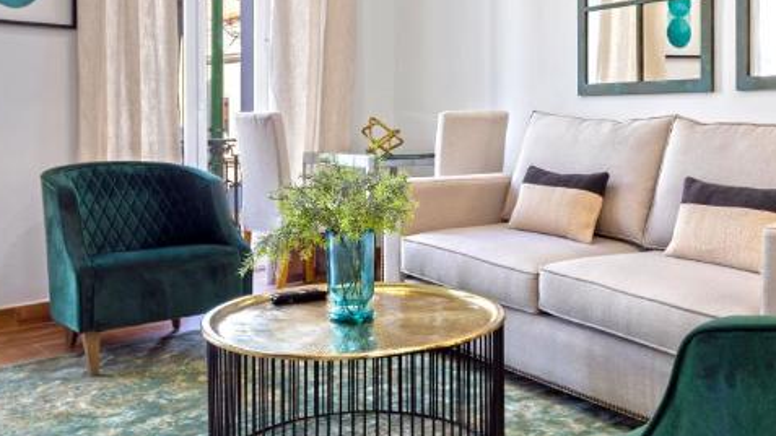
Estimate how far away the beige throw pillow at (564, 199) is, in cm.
326.8
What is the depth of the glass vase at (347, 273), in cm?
217.4
